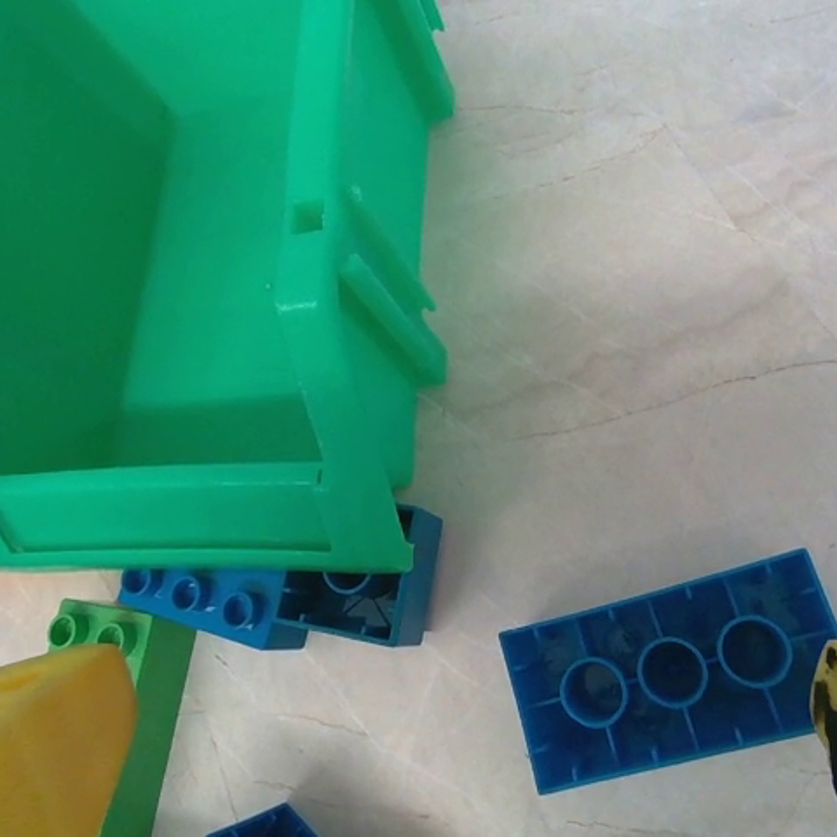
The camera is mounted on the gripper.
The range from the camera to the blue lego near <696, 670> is 14cm.
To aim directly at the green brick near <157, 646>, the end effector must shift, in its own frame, down.
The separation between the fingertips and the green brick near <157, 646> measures 12cm.
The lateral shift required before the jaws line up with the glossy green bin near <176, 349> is 9cm left.
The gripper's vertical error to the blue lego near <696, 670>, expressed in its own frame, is 3cm down.
